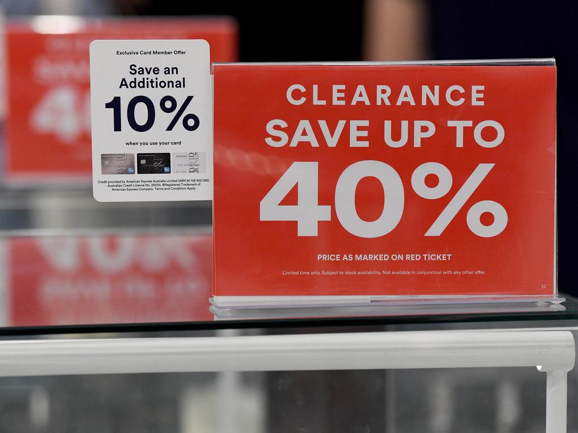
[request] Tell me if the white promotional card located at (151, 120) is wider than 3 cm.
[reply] Yes
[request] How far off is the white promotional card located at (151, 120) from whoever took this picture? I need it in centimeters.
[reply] 67
